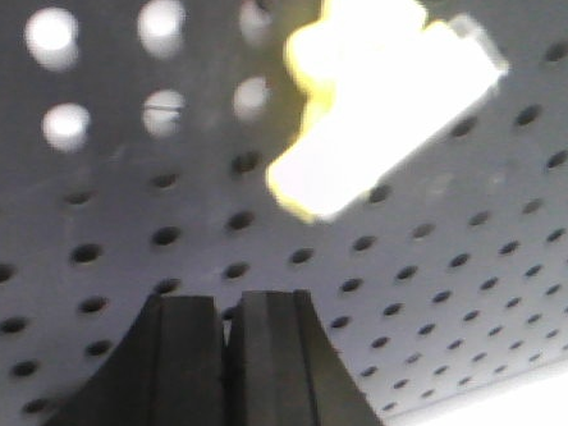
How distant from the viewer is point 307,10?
105mm

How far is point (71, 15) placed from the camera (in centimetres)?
9.0

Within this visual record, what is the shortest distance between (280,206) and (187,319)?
0.047m

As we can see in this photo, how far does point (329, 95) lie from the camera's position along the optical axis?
10.7 cm

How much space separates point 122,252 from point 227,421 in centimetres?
5.9

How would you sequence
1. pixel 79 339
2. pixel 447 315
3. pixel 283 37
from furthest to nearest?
pixel 447 315, pixel 79 339, pixel 283 37

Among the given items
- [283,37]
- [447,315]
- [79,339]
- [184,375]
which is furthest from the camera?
[447,315]

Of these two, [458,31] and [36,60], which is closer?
[36,60]

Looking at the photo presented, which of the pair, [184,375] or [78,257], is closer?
[184,375]

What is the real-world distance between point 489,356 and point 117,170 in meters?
0.168

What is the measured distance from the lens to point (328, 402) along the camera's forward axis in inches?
3.29

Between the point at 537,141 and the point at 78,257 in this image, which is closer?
the point at 78,257

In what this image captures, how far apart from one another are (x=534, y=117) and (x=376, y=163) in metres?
0.060

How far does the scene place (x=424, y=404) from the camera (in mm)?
241

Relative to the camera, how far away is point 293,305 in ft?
0.351

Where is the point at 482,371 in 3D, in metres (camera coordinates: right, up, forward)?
(0.072, -0.057, 0.242)

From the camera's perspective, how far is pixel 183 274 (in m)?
0.143

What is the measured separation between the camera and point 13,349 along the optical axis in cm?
13.7

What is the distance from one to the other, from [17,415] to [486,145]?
130mm

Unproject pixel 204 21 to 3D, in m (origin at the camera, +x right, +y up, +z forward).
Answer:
(-0.013, 0.031, 0.099)

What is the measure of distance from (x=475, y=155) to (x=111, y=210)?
0.086m

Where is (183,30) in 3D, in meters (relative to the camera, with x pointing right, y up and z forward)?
(-0.016, 0.029, 0.099)

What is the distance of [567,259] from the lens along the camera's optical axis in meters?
0.207
